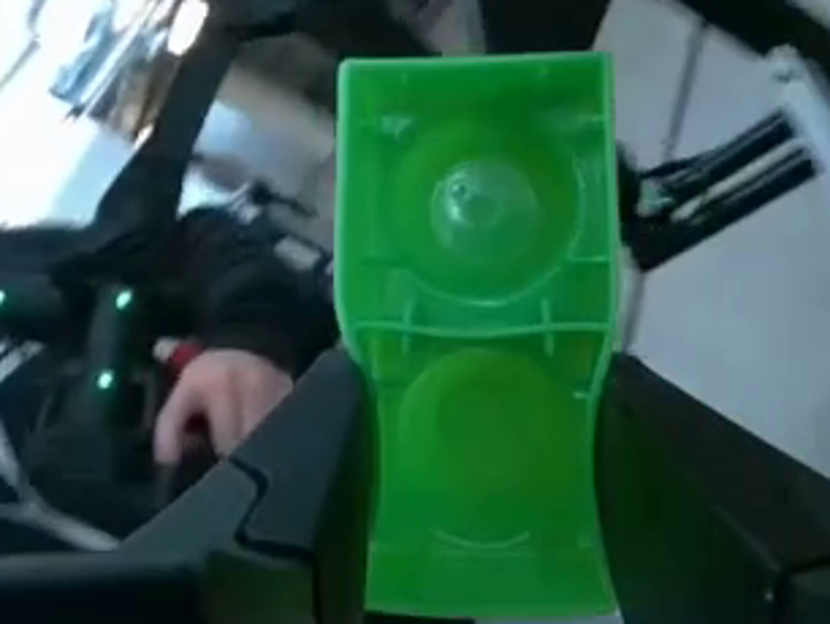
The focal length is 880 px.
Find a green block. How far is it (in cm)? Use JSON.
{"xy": [481, 245], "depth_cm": 10.0}
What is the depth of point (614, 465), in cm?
8.9
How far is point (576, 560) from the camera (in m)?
0.098
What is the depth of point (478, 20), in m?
0.125
